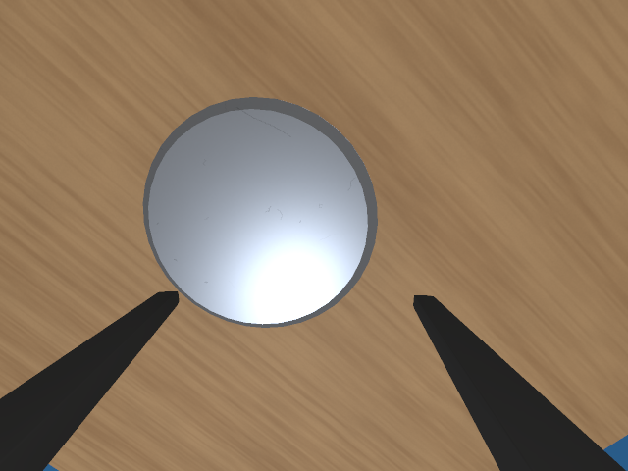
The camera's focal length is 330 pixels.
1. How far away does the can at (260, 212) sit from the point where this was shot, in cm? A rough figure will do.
12
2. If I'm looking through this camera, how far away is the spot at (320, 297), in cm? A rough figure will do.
12
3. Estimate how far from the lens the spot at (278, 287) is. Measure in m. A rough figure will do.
0.12
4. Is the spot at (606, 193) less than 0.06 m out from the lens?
No
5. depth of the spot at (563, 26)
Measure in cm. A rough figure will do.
13
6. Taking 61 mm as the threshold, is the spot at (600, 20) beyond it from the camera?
Yes
